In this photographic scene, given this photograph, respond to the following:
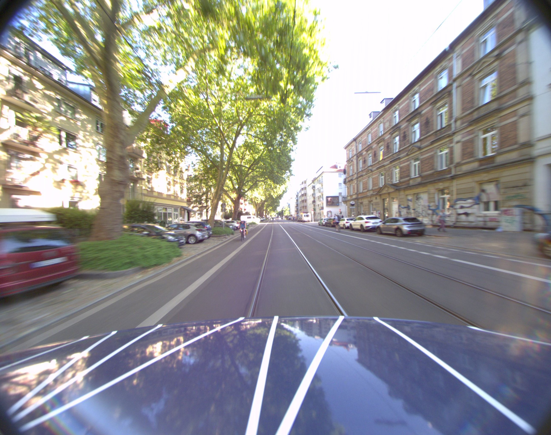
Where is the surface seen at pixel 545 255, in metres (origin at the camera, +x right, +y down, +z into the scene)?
(8.79, 1.18, 6.32)

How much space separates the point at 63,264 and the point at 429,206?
24.5 meters

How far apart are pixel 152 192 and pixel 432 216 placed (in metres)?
33.8

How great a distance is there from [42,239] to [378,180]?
31.0 metres

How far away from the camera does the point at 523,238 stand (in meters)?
10.1

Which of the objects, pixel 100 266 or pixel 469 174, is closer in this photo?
pixel 100 266

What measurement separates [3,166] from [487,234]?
31.0 metres

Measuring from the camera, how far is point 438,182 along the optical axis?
17.6m

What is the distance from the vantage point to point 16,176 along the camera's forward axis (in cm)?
1224

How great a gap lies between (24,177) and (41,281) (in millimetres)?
16056

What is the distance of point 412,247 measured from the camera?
10121mm

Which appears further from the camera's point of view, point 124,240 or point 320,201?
point 320,201

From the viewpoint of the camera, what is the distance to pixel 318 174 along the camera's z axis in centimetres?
6701

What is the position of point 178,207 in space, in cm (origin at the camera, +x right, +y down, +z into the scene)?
(-1758, -219, 3450)

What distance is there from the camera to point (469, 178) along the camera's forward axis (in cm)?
1473

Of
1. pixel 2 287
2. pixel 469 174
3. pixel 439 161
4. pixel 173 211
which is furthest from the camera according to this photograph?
pixel 173 211

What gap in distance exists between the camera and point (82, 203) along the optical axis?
1728cm

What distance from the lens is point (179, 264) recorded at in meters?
8.04

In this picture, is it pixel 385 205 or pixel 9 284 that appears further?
pixel 385 205

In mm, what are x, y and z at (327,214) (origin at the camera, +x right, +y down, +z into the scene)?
(14583, -1454, 55495)

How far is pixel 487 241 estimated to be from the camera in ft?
33.5

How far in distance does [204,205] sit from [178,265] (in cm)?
4707

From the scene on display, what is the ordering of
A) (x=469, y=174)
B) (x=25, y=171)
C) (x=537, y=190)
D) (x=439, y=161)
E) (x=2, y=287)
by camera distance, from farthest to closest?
(x=439, y=161) > (x=469, y=174) > (x=25, y=171) > (x=537, y=190) > (x=2, y=287)
